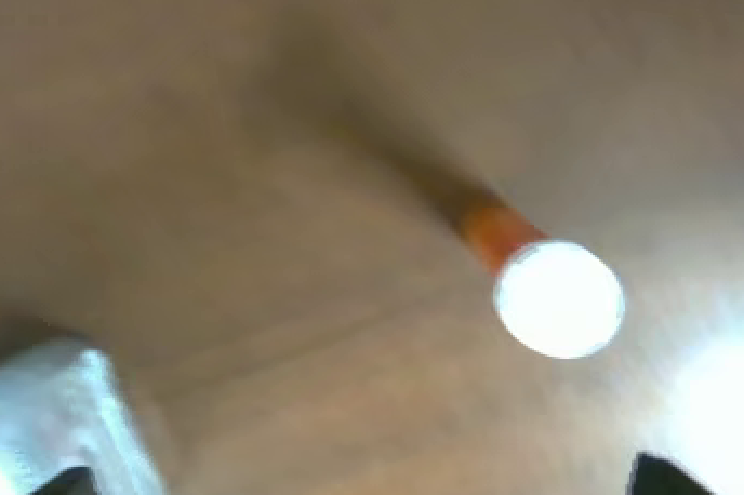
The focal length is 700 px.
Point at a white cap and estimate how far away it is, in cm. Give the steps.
Pixel: (556, 292)
Endpoints: (515, 254), (605, 344)
Size in pixels = √((605 − 515)² + (344 − 254)²) = 127 px
Physical size ≈ 3.9 cm
Distance from the camera = focal length × physical size / size in pixels = 700 × 3.9 / 127 = 21.5 cm
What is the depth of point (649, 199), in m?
0.341
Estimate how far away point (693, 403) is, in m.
0.359
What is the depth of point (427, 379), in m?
0.366
